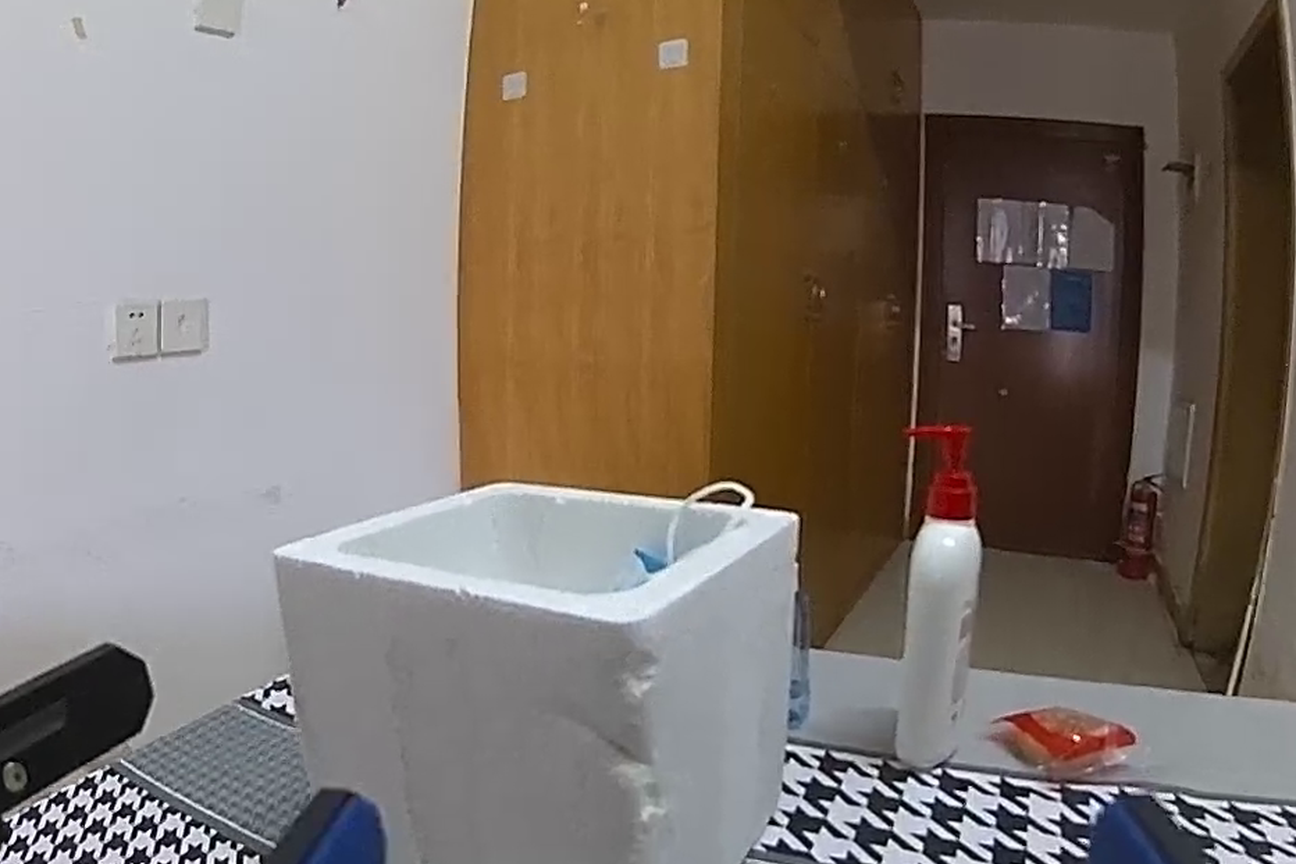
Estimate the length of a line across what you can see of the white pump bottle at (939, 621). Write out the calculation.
Physical size ≈ 20.0 cm
Edges: (932, 766), (949, 425)
Size in pixels = √((949 - 932)² + (766 - 425)²) = 341 px
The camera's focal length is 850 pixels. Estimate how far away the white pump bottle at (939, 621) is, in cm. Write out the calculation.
Distance = focal length × physical size / size in pixels = 850 × 20.0 / 341 = 49.9 cm
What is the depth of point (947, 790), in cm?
46.7
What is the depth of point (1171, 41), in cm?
306.6
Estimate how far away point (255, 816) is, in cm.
39.9
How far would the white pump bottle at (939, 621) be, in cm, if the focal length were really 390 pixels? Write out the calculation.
Distance = focal length × physical size / size in pixels = 390 × 20.0 / 341 = 22.9 cm
